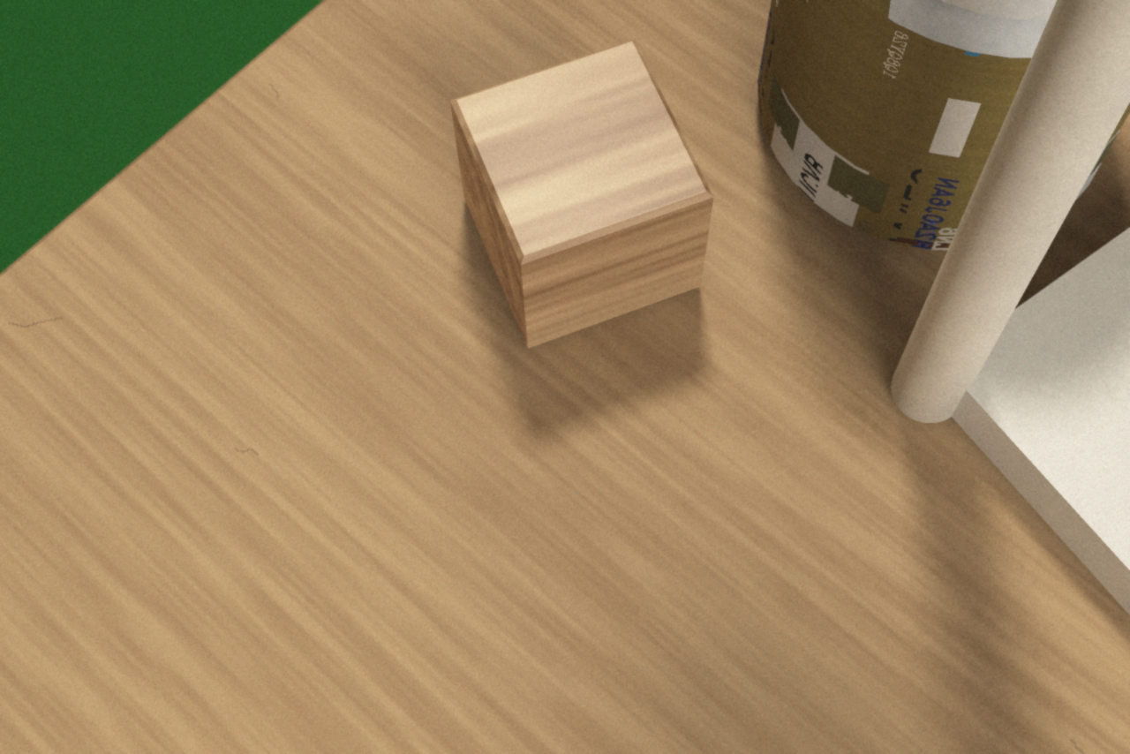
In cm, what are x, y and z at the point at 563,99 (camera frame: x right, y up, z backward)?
(0.0, 5.8, -32.9)

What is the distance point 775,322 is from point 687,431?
1.31 inches

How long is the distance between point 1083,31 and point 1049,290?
5.06 inches

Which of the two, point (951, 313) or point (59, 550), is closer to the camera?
point (951, 313)

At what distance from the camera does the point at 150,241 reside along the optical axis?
0.36 m

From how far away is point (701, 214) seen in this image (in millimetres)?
325

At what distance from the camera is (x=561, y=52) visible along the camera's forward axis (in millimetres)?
385

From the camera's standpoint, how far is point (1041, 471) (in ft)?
1.06

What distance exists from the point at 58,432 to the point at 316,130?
93 mm

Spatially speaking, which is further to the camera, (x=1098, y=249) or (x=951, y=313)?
(x=1098, y=249)

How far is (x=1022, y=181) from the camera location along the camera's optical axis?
25.3 cm

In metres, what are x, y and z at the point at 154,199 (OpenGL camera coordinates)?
(-0.096, 0.042, -0.370)

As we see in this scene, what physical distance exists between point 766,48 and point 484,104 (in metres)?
0.07

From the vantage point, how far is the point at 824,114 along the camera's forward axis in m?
0.33

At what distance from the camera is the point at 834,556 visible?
33.2cm

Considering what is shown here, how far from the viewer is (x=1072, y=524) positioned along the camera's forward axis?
1.063ft
